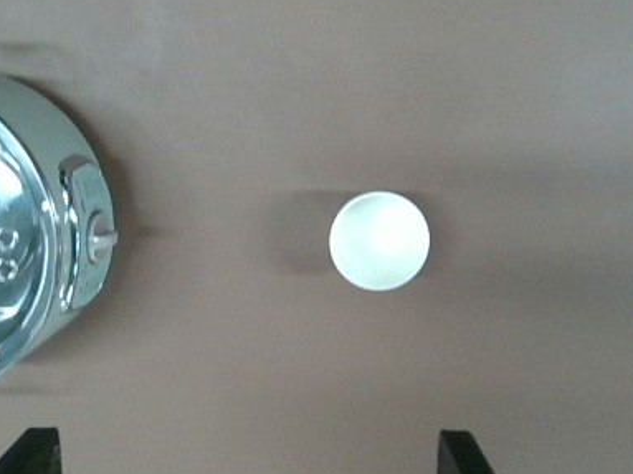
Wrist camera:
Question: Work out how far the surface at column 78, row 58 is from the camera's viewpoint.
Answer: 54.7 centimeters.

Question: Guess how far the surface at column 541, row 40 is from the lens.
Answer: 55.5 centimeters.

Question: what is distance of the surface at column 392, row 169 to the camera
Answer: 57.3 centimeters.

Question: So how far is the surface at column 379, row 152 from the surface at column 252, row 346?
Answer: 21.4 centimeters.

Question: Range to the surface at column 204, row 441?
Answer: 61.8 centimeters.

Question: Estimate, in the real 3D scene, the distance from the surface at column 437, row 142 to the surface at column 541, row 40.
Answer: 12.4 centimeters.

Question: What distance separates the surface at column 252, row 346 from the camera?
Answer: 60.1 centimeters.

